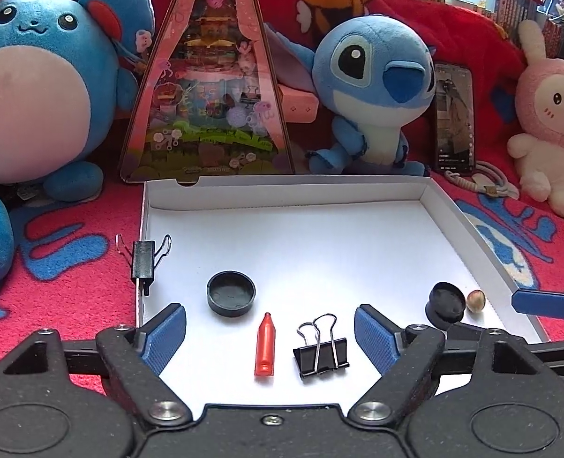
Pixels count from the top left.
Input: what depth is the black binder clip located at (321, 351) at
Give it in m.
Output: Looks like 0.212 metres.
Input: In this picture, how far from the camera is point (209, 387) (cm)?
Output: Estimated at 19.2 centimetres.
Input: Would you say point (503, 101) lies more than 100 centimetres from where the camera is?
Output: no
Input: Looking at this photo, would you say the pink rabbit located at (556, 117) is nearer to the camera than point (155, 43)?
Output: no
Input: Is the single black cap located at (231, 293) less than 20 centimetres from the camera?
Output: no
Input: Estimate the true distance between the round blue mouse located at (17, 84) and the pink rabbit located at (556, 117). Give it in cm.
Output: 67.1 centimetres
